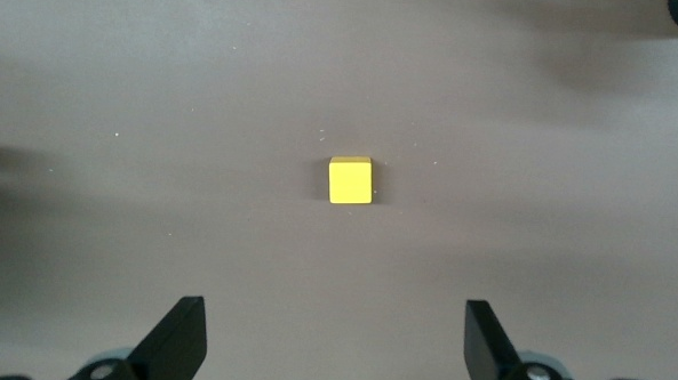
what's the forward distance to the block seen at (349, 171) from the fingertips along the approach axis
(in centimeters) 36.2 cm ahead.
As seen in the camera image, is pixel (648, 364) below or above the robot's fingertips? Pixel (648, 364) appears below the robot's fingertips in the camera image.
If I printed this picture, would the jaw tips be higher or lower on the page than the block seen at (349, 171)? In the picture, the jaw tips appear lower than the block seen at (349, 171).
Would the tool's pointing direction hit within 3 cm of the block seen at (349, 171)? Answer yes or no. Yes.
